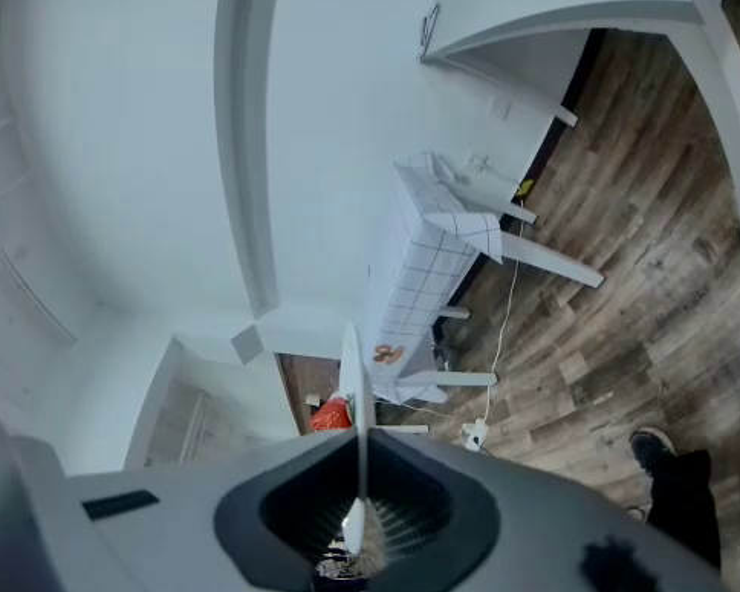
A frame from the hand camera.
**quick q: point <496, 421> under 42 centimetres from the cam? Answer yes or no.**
no

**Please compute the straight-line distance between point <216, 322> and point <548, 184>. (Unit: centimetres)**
214.7 centimetres

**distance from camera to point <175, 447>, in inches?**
92.8 inches

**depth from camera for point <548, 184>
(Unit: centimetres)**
90.8 centimetres

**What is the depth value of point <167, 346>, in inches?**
52.6 inches

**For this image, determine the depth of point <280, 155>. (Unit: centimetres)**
92.7 centimetres

